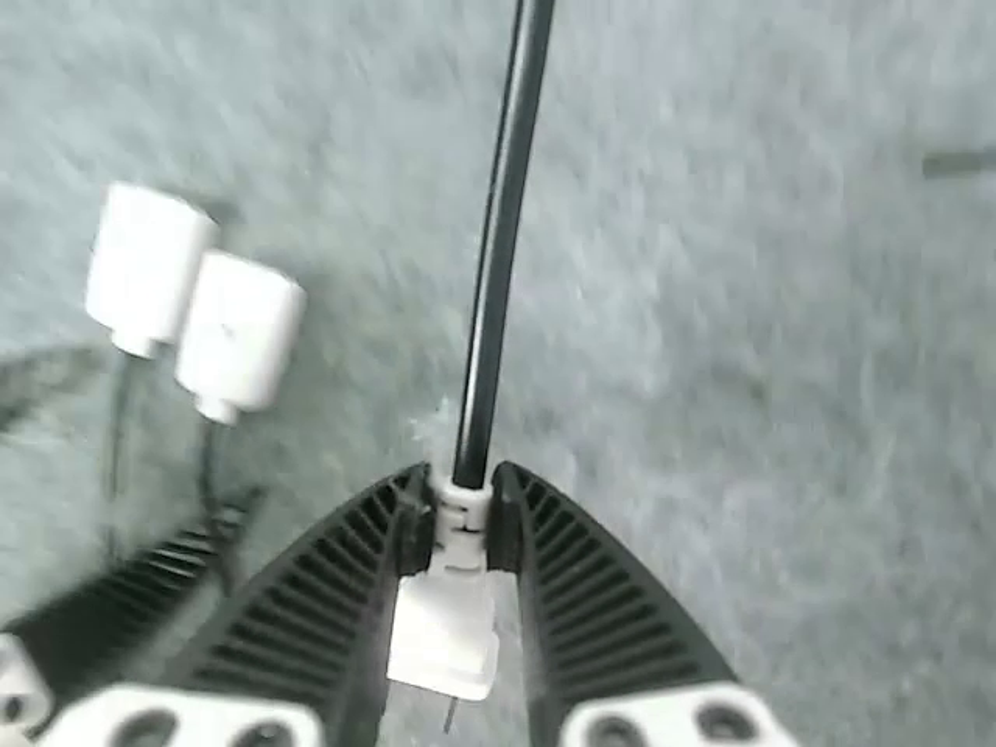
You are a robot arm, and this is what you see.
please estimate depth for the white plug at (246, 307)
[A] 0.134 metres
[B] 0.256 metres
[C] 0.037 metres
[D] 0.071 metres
[B]
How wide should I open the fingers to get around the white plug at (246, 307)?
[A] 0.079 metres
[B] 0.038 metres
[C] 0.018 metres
[B]
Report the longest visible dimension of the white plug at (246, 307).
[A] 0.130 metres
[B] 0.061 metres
[B]
